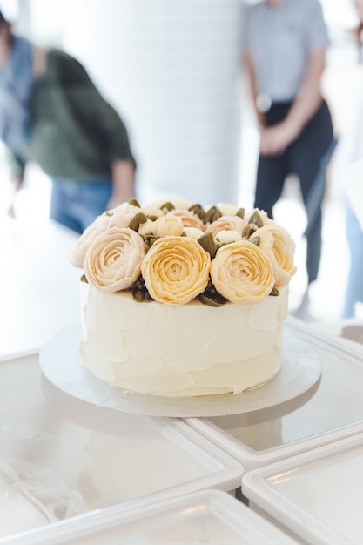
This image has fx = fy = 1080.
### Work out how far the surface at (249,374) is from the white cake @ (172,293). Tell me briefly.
Between the surface at (249,374) and the white cake @ (172,293), the distance is 108 mm.

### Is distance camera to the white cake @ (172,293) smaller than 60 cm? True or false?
False.

